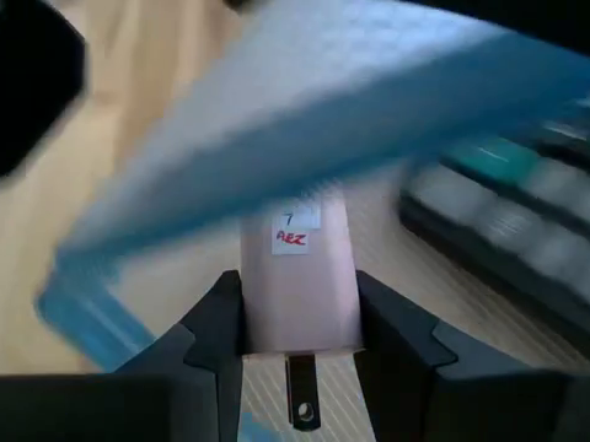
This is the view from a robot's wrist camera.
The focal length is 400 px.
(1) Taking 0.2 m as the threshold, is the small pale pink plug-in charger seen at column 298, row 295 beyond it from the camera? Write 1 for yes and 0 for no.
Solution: 0
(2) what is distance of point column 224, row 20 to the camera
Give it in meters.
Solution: 0.252 m
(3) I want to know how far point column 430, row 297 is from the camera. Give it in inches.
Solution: 5.7 in
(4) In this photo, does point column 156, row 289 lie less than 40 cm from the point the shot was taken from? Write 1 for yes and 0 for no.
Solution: 1
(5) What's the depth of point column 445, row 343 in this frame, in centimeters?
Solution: 6.9 cm
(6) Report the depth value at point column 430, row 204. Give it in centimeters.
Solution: 16.1 cm
